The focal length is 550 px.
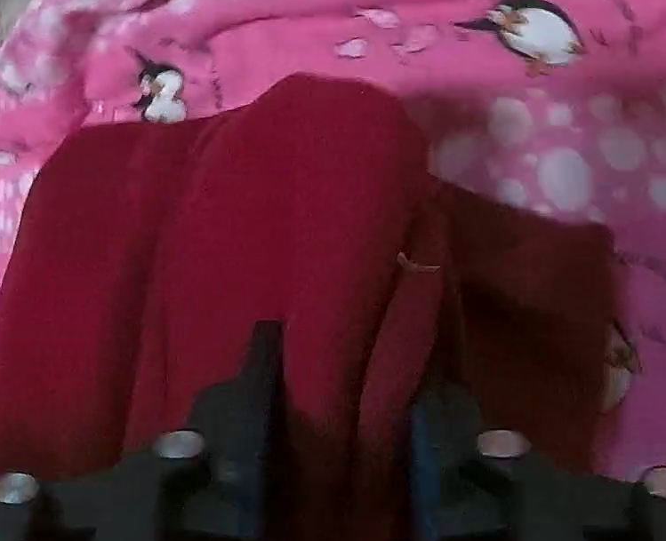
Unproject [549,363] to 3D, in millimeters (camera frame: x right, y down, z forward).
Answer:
(54, 25, 130)

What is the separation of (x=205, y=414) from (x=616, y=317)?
117 mm

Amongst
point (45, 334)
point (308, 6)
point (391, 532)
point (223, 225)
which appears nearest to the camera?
point (391, 532)

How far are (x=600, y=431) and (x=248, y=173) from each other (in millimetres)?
119

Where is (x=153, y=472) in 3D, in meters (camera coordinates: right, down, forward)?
(-0.026, 0.030, 0.074)

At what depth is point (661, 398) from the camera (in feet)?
0.424

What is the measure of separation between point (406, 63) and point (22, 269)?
16.6 cm

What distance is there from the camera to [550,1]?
182 millimetres

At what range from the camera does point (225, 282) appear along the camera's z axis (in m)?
0.130

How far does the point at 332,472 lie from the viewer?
9.2cm

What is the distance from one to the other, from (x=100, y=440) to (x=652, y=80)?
0.716ft

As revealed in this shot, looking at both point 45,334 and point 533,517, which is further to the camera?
point 45,334

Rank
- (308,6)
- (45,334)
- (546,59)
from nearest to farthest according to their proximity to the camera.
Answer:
1. (45,334)
2. (546,59)
3. (308,6)

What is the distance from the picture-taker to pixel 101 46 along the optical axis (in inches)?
9.87

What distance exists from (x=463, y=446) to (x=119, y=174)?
0.150 meters

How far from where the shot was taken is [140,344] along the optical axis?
0.143 m

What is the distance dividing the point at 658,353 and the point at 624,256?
0.033 meters

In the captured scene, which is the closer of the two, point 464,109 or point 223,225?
point 223,225

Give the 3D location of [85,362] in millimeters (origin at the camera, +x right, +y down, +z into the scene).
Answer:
(-71, 29, 147)

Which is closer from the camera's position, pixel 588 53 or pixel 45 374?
pixel 45 374

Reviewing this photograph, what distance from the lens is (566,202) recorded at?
0.167 meters

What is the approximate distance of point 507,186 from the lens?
0.589ft

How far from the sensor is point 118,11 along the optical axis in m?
0.227
